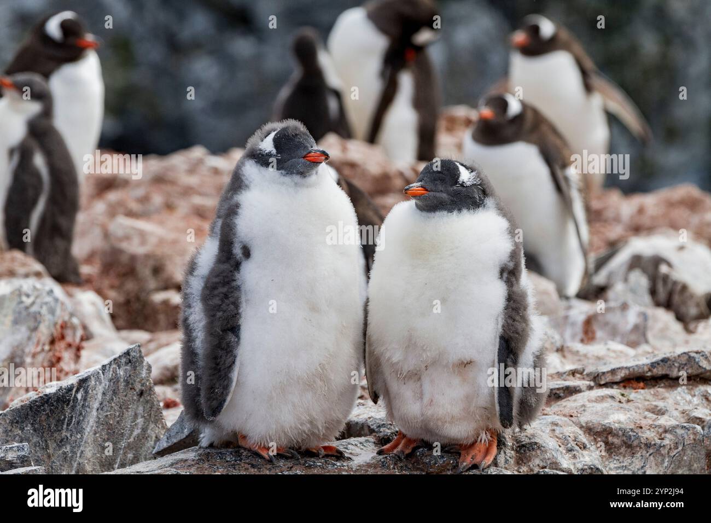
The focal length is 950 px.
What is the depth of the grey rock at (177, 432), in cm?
362.7
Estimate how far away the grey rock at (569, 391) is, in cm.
401.6
